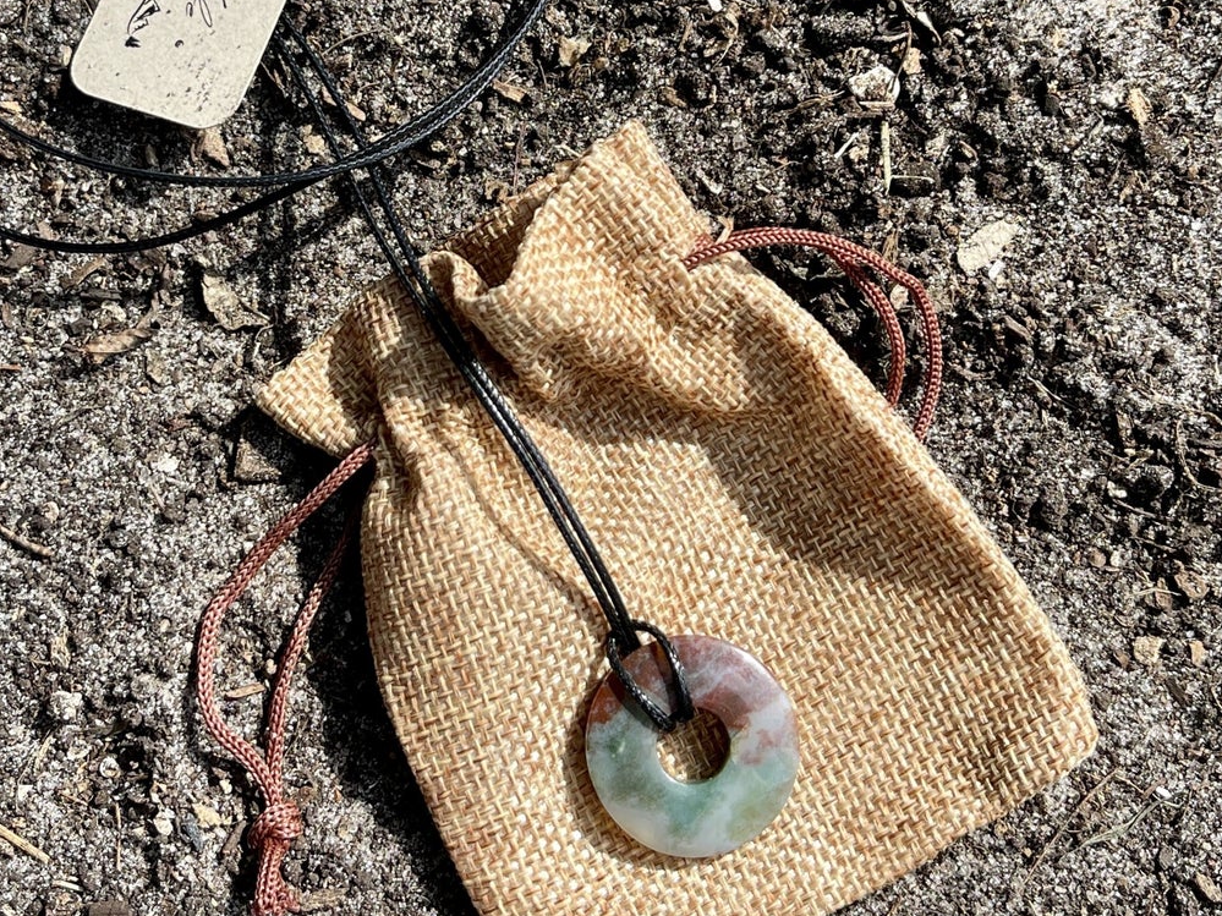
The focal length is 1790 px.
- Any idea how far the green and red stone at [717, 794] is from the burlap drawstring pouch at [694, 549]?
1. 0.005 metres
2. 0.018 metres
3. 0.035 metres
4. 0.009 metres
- 3
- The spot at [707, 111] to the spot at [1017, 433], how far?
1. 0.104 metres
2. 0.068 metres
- 2
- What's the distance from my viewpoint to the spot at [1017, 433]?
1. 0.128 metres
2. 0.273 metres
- 2
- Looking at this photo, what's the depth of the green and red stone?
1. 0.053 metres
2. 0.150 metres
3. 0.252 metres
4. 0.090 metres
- 3
